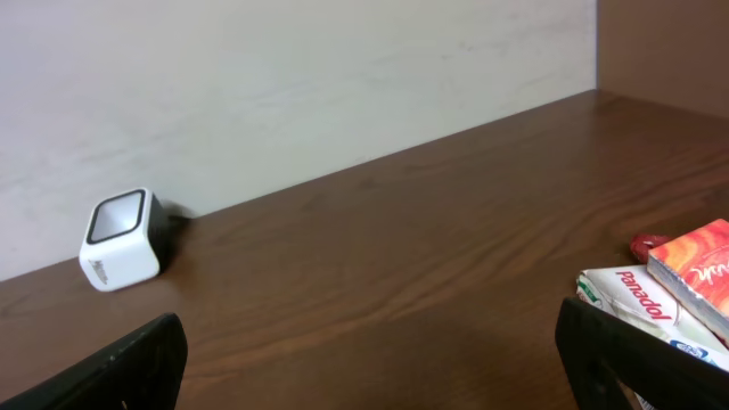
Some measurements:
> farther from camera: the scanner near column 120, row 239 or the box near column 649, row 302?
The scanner
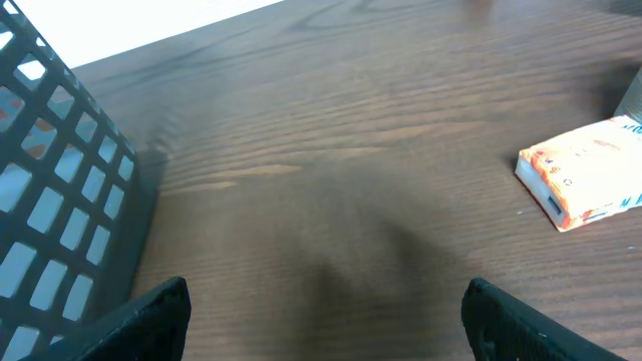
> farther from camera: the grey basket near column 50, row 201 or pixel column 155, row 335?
The grey basket near column 50, row 201
